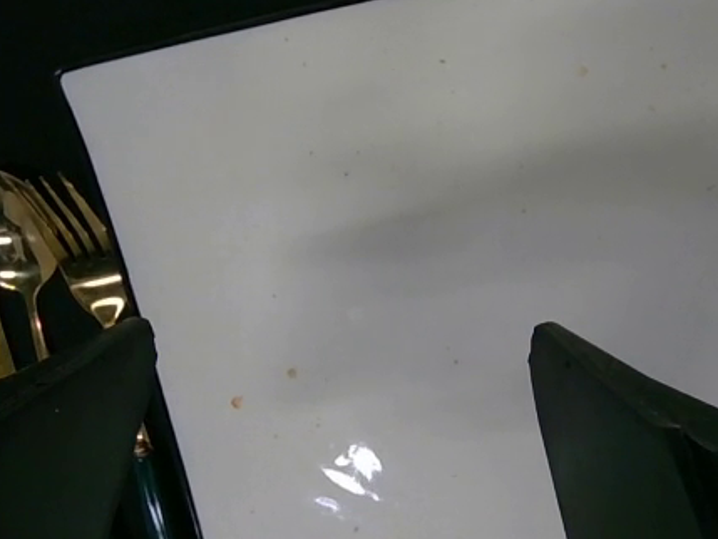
Could you work out the distance between the white square plate @ [451, 225] and point [66, 183]?

5.0 in.

Give the depth of the white square plate @ [451, 225] relative to the camera.

8.5 in.

Estimate how far from the lens point [144, 484] is.

9.9 in.

Looking at this photo, what's the depth of point [66, 183]?

8.4 in.

